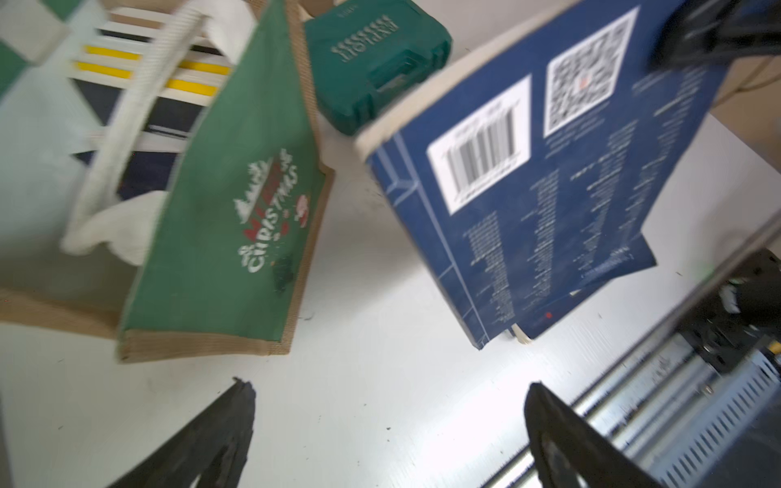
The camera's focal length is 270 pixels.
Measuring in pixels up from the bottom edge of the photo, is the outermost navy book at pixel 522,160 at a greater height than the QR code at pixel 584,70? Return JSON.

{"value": "no"}

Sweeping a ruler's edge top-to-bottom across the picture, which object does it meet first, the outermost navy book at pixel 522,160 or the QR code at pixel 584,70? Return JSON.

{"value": "the QR code"}

